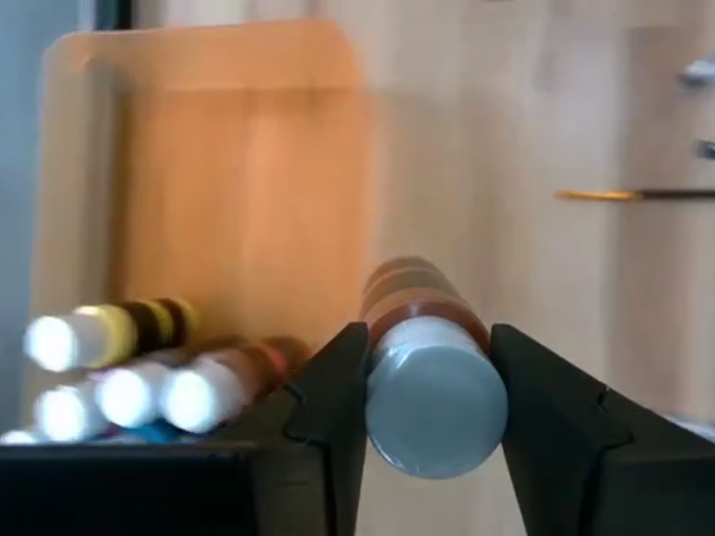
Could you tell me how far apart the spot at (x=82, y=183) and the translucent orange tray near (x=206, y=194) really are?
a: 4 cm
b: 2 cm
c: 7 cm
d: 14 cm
c: 7 cm
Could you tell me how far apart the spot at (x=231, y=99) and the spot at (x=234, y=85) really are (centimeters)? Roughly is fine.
1 cm
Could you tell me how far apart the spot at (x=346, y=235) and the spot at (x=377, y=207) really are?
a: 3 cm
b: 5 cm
a: 3 cm
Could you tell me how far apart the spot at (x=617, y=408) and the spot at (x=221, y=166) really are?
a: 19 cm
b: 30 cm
b: 30 cm
